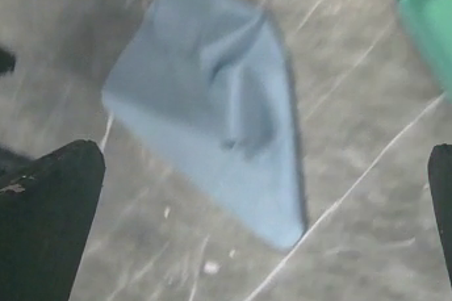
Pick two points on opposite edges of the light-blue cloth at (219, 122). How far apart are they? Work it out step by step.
Actual size: about 8.9 cm
Opposite edges: (180, 171), (282, 46)
Size in the image = sqrt((282 - 180)^2 + (171 - 46)^2) = 161 px
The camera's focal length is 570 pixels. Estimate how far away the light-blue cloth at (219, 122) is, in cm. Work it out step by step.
Depth = focal length * actual size / size in the image = 570 * 8.9 / 161 = 31.5 cm
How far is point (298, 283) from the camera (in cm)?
29.3
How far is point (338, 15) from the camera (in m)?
0.285
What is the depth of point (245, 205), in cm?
30.1
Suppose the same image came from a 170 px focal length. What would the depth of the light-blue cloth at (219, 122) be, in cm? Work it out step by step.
Depth = focal length * actual size / size in the image = 170 * 8.9 / 161 = 9.4 cm
